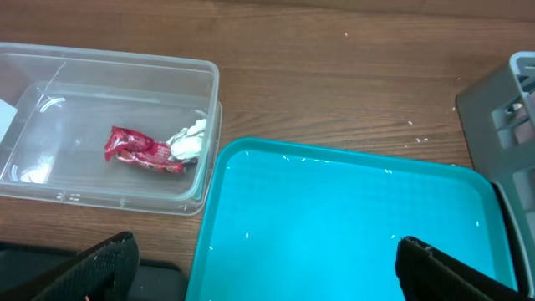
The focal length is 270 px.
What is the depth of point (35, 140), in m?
0.407
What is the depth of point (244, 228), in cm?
37.4
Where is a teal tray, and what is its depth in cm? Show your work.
Location: (314, 208)
Endpoints: (203, 219), (501, 219)
Size in the image = 501 - 203 = 298 px
Actual size ≈ 41.9 cm
Depth = focal length * actual size / size in the image = 270 * 41.9 / 298 = 38.0 cm
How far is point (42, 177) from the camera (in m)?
0.388
